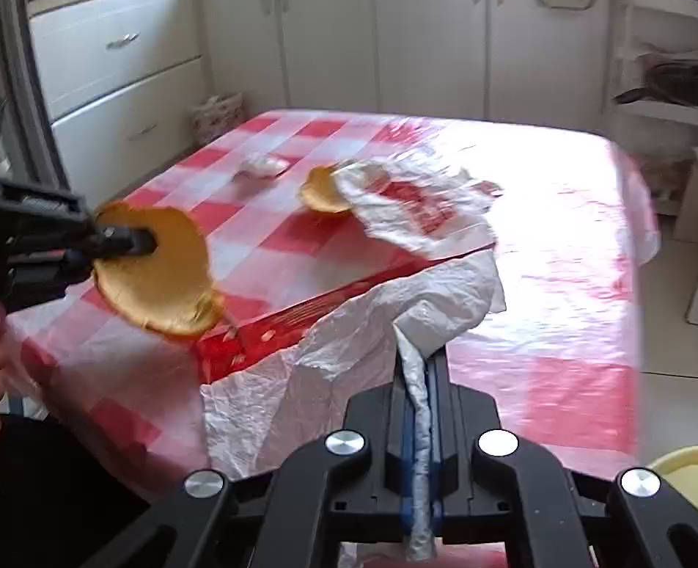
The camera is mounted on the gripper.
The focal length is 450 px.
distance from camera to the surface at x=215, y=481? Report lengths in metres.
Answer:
~0.073 metres
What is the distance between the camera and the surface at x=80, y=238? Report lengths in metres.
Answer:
~0.220 metres
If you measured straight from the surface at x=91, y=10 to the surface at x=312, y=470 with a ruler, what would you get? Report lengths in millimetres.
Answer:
~1559 millimetres
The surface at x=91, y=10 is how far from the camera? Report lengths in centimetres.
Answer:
~106.1 centimetres
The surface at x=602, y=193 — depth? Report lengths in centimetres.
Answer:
~35.2 centimetres
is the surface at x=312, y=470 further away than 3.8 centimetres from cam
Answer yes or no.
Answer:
Yes
